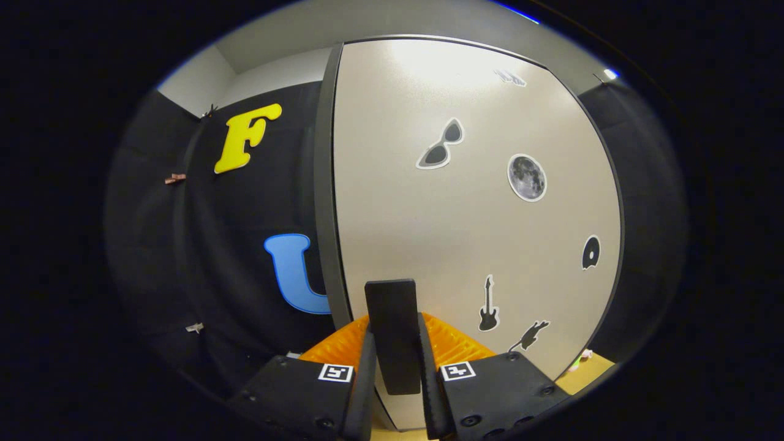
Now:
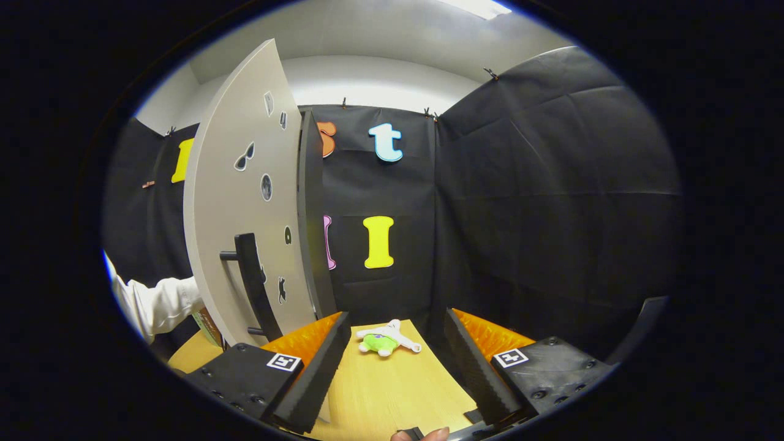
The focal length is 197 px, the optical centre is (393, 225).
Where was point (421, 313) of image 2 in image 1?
hidden
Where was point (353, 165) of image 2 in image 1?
hidden
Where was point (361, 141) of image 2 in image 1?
hidden
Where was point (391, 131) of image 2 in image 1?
hidden
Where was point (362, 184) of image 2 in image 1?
hidden
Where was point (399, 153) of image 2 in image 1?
hidden
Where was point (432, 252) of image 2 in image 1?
hidden
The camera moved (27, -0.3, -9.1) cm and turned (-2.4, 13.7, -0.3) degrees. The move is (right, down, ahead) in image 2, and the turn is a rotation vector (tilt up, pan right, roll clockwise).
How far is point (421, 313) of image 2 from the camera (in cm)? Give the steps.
Same point in image 1: hidden, so can't triangulate
Estimated depth ~ 70.7 cm
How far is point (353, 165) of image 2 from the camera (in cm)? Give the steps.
Same point in image 1: hidden, so can't triangulate
Estimated depth ~ 60.8 cm
